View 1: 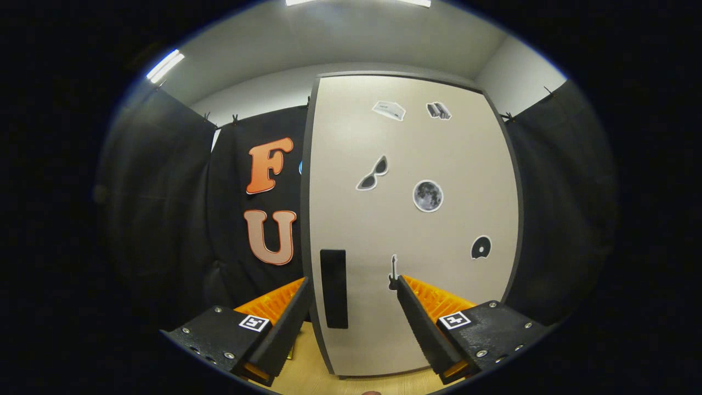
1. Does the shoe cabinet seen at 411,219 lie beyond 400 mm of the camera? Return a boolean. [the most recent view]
False
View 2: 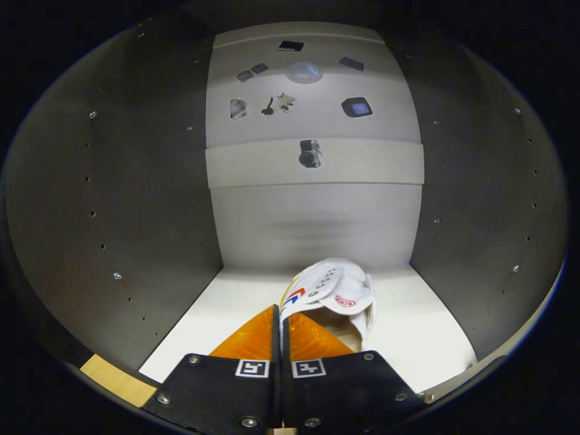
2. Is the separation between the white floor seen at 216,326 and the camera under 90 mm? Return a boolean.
False
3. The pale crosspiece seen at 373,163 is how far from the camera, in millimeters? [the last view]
259
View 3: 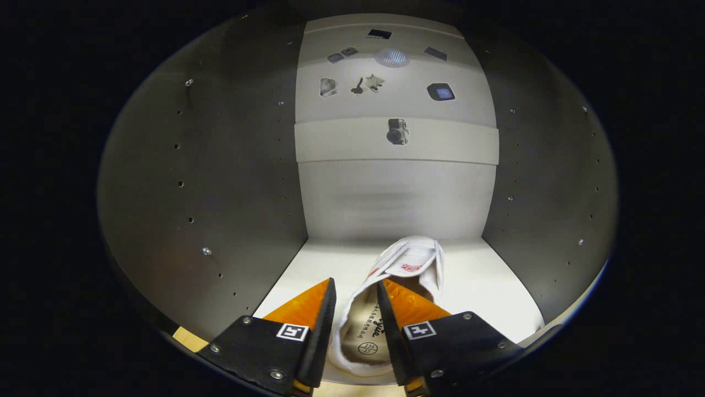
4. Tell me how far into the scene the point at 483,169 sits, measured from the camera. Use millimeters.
239
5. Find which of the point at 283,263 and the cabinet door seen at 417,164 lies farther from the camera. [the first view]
point at 283,263
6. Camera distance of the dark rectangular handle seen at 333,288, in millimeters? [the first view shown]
288
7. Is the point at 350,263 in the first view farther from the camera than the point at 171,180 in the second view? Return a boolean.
True
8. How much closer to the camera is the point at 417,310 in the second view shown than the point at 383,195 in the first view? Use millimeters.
118
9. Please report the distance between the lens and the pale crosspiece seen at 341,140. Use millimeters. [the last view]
260
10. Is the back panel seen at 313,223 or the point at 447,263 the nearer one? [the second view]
point at 447,263
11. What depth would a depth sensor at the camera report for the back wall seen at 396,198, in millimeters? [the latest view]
281
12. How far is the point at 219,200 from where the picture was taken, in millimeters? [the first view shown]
836
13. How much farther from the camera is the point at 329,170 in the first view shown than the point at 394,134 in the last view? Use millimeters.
63
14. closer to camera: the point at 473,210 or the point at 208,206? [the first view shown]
point at 473,210
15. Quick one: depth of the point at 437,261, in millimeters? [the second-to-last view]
214
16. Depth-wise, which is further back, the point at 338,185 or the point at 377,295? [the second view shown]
point at 338,185
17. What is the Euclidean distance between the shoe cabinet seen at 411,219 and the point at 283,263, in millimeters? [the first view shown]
761
